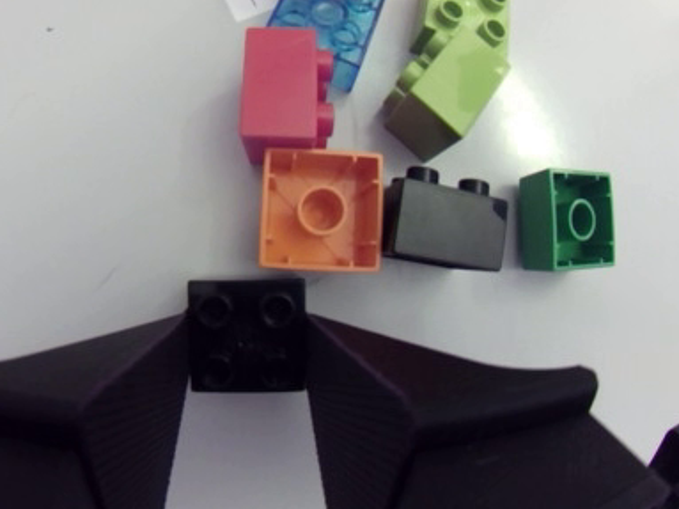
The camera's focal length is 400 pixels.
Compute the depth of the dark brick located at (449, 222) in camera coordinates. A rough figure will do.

10 centimeters.

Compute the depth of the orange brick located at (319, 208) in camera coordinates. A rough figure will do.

11 centimeters.

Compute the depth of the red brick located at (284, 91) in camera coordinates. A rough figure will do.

9 centimeters.

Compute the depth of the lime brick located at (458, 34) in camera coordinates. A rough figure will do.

10 centimeters.

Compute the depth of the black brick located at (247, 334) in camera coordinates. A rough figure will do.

10 centimeters.

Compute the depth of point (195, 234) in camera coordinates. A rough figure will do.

12 centimeters.

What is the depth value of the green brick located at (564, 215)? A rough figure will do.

12 centimeters.

